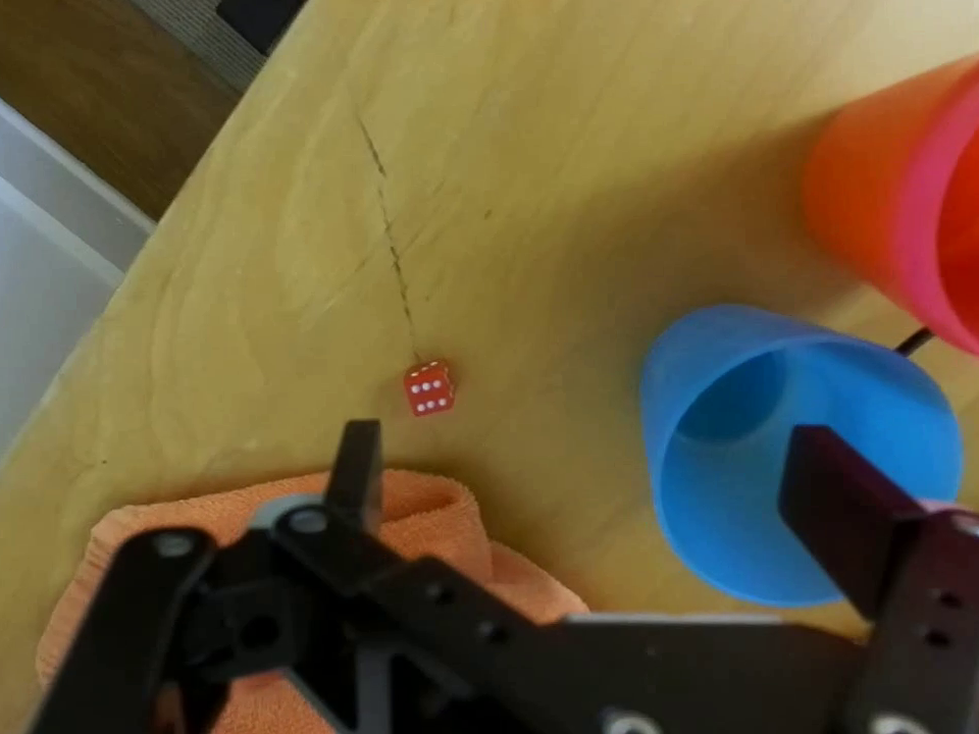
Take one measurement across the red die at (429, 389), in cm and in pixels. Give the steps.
Real span: about 1.9 cm
Opposite edges: (423, 362), (435, 413)
Span in pixels = sqrt((435 - 423)^2 + (413 - 362)^2) = 52 px
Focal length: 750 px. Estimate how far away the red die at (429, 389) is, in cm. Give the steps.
Depth = focal length * real span / span in pixels = 750 * 1.9 / 52 = 27.4 cm
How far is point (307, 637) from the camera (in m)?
0.116
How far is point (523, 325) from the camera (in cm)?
27.4
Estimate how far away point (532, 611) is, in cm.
27.1
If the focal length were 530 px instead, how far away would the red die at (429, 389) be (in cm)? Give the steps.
Depth = focal length * real span / span in pixels = 530 * 1.9 / 52 = 19.4 cm
